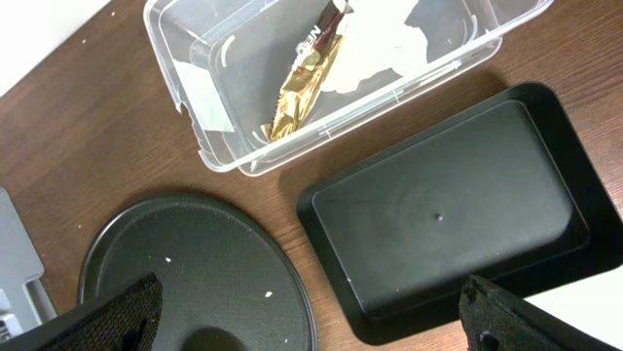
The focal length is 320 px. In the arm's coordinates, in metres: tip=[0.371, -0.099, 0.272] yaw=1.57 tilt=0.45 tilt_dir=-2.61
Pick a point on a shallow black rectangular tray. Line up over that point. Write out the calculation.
Shallow black rectangular tray: pixel (481, 201)
Where the gripper would land: (367, 195)
Offset right in the picture ≈ 0.121 m
Offset up in the picture ≈ -0.001 m
Picture right, in the arm's axes = (cos(yaw), sin(yaw)) = (cos(1.57), sin(1.57)) = (0.001, 1.000)
Picture up, in the arm's axes = (-sin(yaw), cos(yaw)) = (-1.000, 0.001)
Move = offset right × picture right + offset up × picture up = 0.121 × (0.001, 1.000) + (-0.001) × (-1.000, 0.001) = (0.001, 0.121) m
New position = tip + move = (0.371, -0.099) + (0.001, 0.121) = (0.372, 0.022) m
Distance to move = √(0.001² + 0.121²) = 0.121 m
Lined up already (within 0.02 m)? 0.121 ≥ 0.02, so no
